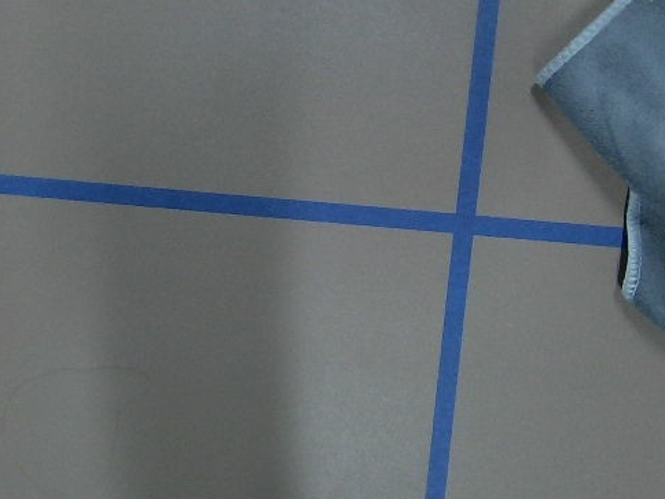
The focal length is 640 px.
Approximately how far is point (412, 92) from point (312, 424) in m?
0.176

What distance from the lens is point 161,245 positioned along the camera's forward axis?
32.4 cm

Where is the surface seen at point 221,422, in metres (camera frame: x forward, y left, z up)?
(0.331, 0.058, -0.090)

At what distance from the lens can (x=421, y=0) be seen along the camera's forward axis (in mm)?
309

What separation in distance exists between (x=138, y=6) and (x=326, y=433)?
23.6cm

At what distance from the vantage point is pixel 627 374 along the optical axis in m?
0.323

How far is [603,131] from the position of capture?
29.6 cm

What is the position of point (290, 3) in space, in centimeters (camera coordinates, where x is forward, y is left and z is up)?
(31.1, 2.1, 12.1)

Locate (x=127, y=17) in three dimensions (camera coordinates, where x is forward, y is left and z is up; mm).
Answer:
(314, 102, 116)

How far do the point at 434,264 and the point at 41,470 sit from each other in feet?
0.766

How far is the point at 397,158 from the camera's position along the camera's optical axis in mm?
316

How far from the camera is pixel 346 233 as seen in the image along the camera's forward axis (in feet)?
1.050

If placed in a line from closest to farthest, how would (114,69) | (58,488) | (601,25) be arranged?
(601,25)
(114,69)
(58,488)

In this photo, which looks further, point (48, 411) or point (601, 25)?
point (48, 411)

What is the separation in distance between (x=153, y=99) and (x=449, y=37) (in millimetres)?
150

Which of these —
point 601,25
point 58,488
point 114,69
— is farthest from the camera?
point 58,488

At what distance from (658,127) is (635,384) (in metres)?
0.128

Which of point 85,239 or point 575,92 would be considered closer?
point 575,92

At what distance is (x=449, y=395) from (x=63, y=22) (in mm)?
271

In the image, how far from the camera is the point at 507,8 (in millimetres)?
309

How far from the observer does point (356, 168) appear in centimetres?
31.7

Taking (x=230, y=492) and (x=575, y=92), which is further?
(x=230, y=492)

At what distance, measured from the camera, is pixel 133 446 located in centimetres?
33.4
